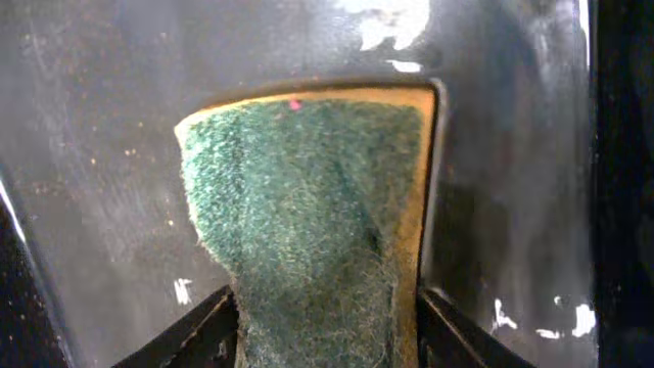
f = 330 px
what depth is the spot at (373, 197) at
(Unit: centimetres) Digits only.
7.7

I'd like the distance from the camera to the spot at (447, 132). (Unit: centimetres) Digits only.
8.0

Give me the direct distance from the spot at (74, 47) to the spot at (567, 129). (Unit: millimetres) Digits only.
129

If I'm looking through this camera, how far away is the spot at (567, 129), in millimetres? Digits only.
77

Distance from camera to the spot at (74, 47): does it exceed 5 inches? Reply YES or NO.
NO

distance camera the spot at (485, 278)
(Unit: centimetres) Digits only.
8.9

